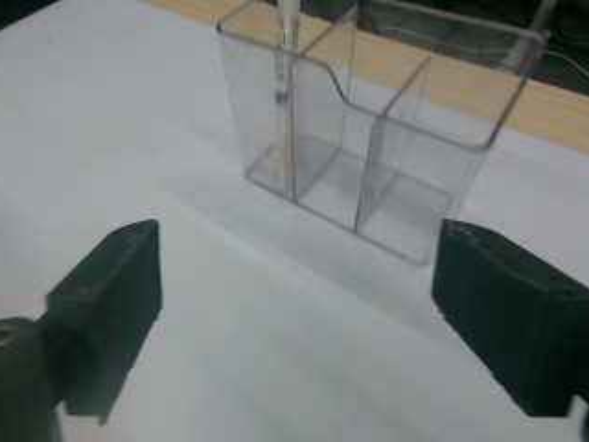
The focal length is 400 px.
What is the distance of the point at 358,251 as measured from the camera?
0.742 ft

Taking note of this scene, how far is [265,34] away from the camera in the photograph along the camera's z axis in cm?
20.3

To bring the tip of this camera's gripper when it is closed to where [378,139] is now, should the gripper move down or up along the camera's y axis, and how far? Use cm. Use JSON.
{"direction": "up", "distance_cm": 4.1}

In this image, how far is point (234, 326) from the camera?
0.200m

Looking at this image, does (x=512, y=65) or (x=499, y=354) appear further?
(x=512, y=65)

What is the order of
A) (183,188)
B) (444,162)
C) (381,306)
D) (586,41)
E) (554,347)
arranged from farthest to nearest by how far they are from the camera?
(586,41), (183,188), (381,306), (444,162), (554,347)

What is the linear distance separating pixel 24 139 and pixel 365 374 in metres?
0.292

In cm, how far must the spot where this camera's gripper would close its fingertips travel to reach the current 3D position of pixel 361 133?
8.4

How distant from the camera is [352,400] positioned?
0.180 meters

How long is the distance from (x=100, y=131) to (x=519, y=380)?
30.3 centimetres

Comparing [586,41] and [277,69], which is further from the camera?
[586,41]

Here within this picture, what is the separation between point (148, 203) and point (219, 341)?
0.344 ft

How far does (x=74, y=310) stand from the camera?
61 mm

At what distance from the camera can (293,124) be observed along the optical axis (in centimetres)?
19.7

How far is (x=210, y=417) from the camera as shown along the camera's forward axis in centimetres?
17.5

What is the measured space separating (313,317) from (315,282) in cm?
2.0

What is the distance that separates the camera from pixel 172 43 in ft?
1.193

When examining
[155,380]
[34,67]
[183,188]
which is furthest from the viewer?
[34,67]

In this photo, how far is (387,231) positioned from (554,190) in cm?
11.2

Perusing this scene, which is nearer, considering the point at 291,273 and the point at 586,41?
the point at 291,273

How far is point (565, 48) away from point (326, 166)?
165.8cm

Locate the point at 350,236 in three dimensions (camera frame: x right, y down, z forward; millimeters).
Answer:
(31, 9, 233)

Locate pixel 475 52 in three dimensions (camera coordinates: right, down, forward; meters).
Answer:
(0.081, -0.076, 0.187)

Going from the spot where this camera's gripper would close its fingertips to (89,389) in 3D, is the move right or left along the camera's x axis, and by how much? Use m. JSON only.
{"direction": "left", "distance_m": 0.034}

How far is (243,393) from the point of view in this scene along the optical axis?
182mm

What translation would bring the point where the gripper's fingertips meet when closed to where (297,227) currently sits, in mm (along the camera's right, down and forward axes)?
(2, -3, 125)

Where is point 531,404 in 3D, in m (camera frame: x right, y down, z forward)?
(0.041, 0.032, 0.074)
